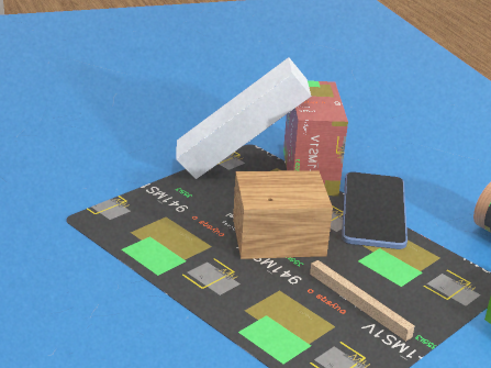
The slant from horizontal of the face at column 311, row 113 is 0°.
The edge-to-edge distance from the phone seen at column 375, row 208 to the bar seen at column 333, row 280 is 6.2 centimeters.
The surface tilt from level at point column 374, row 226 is 0°.
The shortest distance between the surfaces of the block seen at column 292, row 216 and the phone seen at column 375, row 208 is 2.2 centimeters.
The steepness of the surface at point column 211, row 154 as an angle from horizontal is 90°.
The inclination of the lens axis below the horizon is 31°.
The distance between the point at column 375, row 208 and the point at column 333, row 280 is 15.5 centimeters.
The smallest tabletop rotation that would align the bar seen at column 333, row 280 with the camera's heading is 42°.
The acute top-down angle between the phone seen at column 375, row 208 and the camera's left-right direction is 83°.
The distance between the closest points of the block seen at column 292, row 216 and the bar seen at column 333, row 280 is 2.5 centimeters.
